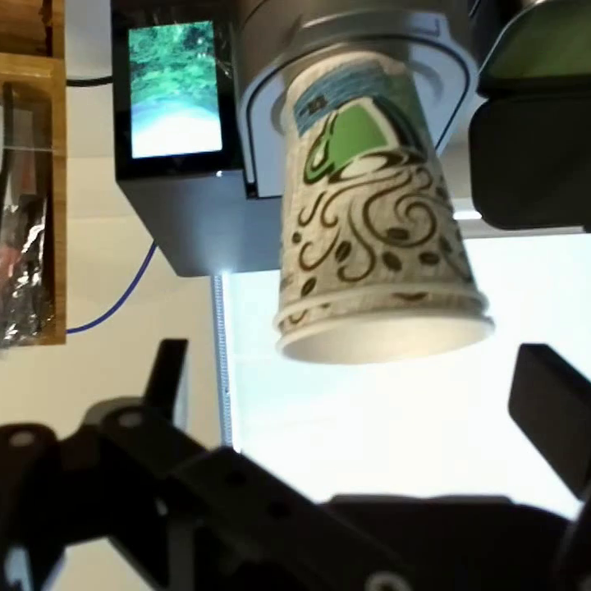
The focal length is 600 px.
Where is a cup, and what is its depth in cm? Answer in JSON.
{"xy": [382, 302], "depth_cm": 21.5}
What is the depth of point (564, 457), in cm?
13.4
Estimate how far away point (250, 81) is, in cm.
28.3
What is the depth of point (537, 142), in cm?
51.0
